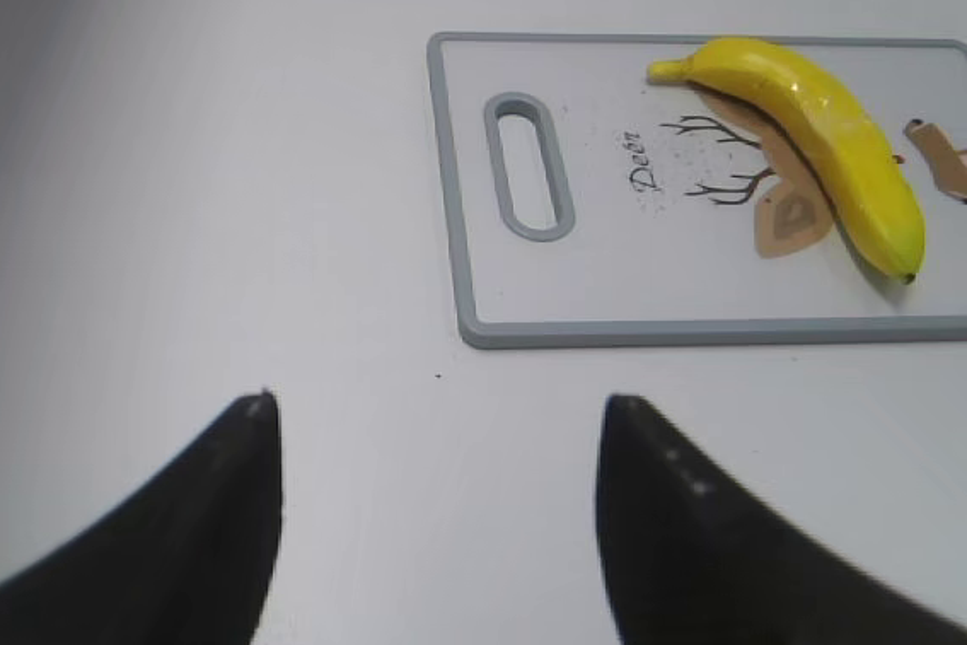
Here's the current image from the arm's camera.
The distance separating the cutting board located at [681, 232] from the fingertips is 35 centimeters.
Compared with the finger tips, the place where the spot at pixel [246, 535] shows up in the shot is lower.
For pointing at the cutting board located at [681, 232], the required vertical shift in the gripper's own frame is down.
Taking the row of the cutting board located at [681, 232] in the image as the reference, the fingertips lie below it.
